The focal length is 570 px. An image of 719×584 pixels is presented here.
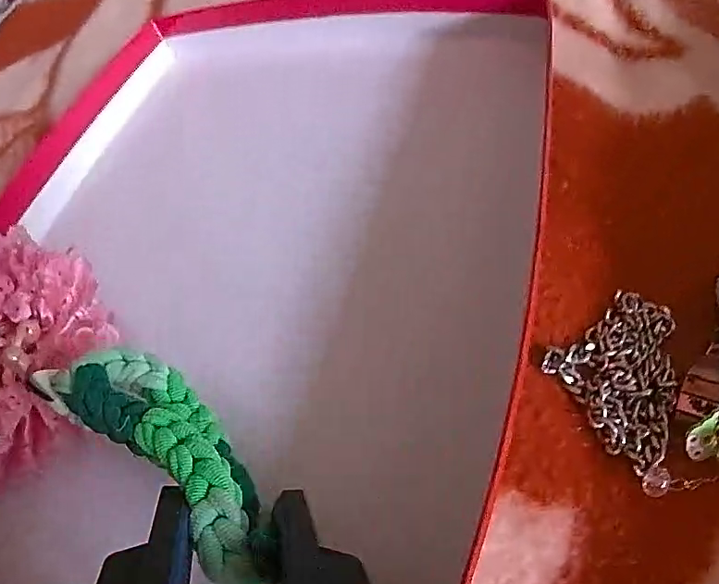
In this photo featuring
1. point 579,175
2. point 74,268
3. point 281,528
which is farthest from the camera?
point 579,175

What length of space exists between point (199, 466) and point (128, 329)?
0.09m

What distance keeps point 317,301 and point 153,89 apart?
0.18 m

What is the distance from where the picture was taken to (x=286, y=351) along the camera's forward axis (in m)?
0.17

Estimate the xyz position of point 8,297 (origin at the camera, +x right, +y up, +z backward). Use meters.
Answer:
(-0.107, 0.000, -0.151)

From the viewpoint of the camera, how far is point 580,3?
0.878 ft

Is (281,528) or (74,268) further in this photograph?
(74,268)

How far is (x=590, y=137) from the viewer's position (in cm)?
21.6

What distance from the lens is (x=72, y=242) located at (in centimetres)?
22.3

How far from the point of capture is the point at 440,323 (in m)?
0.16

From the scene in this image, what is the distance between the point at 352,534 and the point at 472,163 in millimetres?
130

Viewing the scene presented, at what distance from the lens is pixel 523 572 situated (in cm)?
12.8

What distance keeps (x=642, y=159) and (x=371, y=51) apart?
13.1 centimetres

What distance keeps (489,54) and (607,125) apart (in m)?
0.06

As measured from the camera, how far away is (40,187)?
0.23 m

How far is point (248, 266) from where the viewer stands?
193 mm

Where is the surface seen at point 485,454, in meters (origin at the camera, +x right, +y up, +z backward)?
(0.031, -0.038, -0.131)

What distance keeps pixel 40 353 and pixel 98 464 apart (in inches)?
1.54

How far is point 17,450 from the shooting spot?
0.15 meters

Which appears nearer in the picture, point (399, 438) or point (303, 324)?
point (399, 438)

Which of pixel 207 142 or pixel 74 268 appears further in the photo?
pixel 207 142

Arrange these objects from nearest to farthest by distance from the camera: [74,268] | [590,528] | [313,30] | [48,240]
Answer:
1. [590,528]
2. [74,268]
3. [48,240]
4. [313,30]

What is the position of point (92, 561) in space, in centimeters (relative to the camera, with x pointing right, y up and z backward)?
(-7.3, -7.6, -13.4)
